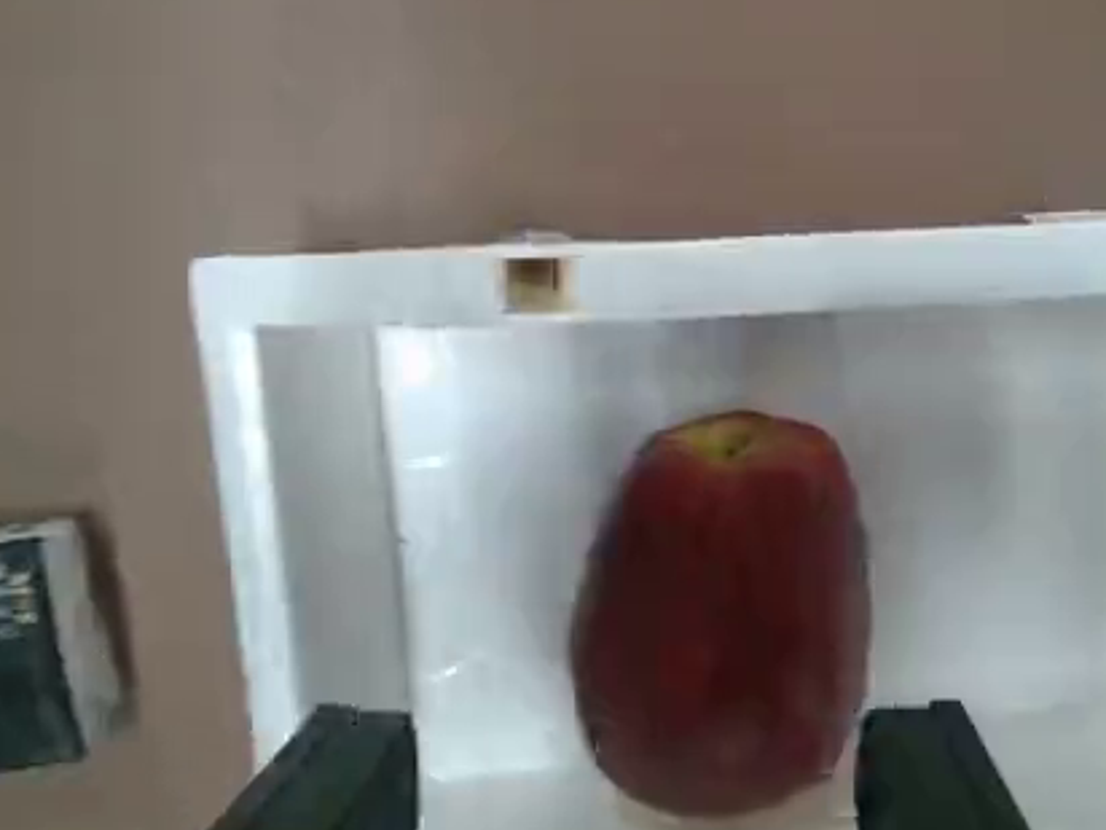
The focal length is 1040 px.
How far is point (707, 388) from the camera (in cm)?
26.6
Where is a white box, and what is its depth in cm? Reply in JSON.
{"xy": [272, 519], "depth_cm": 19.5}
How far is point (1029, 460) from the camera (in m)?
0.28
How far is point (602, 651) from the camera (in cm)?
21.4
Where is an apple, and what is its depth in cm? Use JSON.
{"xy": [723, 619], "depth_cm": 20.7}
